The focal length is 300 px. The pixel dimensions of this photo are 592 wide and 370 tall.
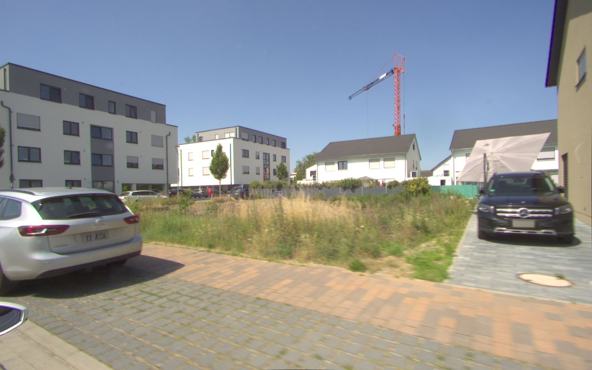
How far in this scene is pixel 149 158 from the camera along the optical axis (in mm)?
38037

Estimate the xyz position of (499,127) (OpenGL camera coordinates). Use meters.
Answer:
(27.45, 8.20, -40.92)

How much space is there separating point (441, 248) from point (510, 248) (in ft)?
4.56

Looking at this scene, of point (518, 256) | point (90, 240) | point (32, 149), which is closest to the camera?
point (90, 240)

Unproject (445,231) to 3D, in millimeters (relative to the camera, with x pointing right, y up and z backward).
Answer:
(4488, -1180, -9106)

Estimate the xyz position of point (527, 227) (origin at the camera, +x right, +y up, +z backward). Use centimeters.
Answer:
(505, -77, -661)

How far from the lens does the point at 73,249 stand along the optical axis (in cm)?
428

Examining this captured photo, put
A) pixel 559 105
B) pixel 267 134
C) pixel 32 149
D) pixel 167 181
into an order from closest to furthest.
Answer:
pixel 559 105 < pixel 32 149 < pixel 167 181 < pixel 267 134

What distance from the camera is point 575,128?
11.0 m

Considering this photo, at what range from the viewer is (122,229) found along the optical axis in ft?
16.0

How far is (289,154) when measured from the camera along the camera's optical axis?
226 ft

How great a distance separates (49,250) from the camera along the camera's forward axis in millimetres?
4077

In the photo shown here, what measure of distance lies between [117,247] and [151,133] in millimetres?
37952

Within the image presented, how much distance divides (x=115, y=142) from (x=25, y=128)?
8.05 meters

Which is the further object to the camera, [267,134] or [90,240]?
[267,134]

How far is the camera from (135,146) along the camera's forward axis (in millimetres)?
36405

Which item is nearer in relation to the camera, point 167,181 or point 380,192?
point 380,192

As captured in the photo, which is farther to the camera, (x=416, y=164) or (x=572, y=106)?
(x=416, y=164)

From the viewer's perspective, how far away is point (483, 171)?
13.4 m

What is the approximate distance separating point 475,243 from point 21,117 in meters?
35.9

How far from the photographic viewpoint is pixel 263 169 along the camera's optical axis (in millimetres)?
59859

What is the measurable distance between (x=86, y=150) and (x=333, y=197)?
2644 cm

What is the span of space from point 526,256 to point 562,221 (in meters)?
1.37
